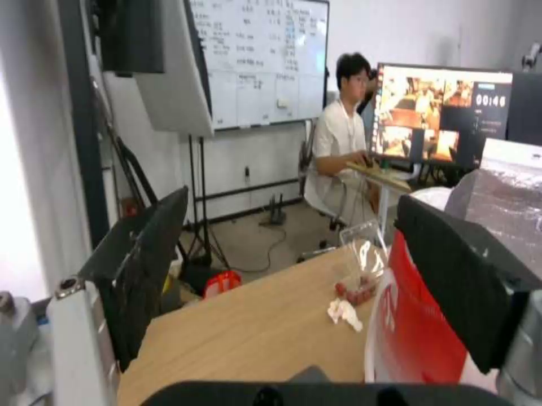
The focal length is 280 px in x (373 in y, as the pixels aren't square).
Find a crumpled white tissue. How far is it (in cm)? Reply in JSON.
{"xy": [345, 312], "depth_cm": 64.4}
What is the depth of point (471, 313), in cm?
8.7
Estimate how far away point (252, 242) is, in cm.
279.0
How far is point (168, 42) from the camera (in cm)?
132.4
